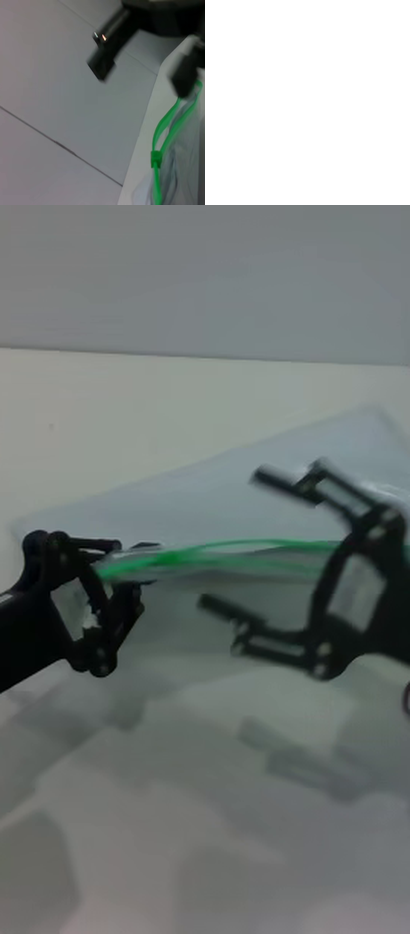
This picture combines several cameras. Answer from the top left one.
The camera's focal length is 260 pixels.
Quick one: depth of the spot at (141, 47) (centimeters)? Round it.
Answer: It's 85 cm away.
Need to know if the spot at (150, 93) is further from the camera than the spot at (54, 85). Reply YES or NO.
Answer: YES
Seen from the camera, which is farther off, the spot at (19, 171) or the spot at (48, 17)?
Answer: My answer is the spot at (48, 17).
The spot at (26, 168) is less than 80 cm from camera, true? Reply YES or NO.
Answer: YES
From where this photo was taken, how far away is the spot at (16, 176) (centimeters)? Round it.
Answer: Depth: 46 cm.
